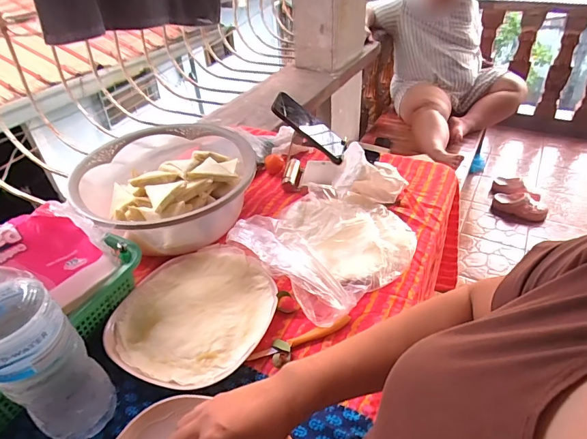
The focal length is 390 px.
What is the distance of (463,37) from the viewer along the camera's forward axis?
1914mm

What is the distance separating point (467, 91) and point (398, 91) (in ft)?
1.095

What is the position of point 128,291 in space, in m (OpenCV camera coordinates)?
(-0.240, 0.105, 0.561)

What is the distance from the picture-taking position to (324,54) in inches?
56.77

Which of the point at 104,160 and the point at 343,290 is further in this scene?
the point at 104,160

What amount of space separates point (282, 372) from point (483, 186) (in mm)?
2092

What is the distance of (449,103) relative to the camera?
1888 mm

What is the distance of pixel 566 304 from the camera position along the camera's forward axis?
21.1 cm

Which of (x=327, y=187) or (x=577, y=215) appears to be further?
(x=577, y=215)

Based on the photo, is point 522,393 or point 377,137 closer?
point 522,393

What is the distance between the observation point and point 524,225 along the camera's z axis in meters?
1.887

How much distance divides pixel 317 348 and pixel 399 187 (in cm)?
34.6

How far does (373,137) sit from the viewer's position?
1936 millimetres

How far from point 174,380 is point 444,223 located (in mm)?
504

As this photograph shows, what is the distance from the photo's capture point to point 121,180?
102.9 centimetres

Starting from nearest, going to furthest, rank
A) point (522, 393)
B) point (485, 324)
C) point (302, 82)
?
1. point (522, 393)
2. point (485, 324)
3. point (302, 82)

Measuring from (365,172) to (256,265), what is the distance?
249 millimetres

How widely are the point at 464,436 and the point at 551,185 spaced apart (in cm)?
237.9

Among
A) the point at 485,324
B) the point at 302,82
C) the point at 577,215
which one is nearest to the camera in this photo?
the point at 485,324

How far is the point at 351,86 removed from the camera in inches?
63.70

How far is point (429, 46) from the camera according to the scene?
1.916 m

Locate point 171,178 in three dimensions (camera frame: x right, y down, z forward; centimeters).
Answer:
(-20.3, -6.8, 64.2)

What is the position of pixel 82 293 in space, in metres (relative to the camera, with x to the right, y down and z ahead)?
(-0.273, 0.096, 0.499)
